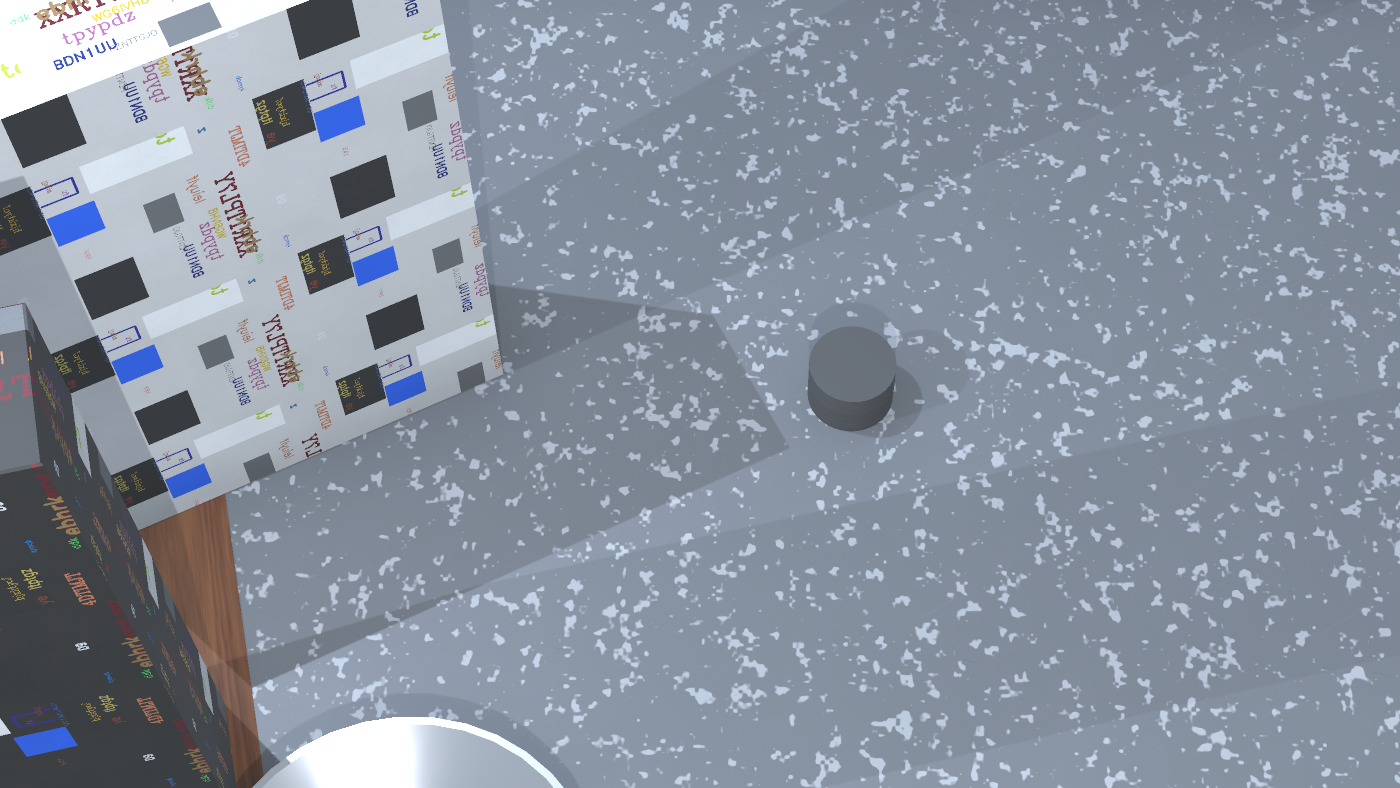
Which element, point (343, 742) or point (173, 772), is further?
point (343, 742)

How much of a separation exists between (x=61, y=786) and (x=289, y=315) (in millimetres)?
196

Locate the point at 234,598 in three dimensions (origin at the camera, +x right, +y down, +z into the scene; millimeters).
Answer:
(-192, 84, 992)

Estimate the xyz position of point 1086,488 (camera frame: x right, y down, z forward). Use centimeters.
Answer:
(16.3, 4.0, 101.3)

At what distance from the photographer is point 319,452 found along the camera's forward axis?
3.358 feet

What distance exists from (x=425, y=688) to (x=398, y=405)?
126 mm

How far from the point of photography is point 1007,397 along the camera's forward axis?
3.393 feet

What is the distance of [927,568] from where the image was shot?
0.996 m

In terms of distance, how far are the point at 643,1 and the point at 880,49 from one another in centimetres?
11.5

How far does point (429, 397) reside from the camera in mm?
1028

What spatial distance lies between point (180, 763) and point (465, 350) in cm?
22.4

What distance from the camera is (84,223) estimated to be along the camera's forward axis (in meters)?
0.825

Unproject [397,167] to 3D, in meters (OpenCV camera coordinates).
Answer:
(-0.111, -0.083, 0.882)

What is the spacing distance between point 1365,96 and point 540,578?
44.4 cm

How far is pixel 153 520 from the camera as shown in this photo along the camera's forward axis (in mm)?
1006

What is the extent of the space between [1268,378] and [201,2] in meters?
0.495

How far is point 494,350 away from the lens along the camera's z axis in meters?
1.021

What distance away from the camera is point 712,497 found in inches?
39.87

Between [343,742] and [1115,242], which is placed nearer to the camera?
[343,742]

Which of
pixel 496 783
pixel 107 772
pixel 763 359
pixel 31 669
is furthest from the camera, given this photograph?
pixel 763 359

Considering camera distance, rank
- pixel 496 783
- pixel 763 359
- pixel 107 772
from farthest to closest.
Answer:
1. pixel 763 359
2. pixel 496 783
3. pixel 107 772

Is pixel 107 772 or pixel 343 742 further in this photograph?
pixel 343 742

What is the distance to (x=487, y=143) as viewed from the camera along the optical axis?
3.615 ft
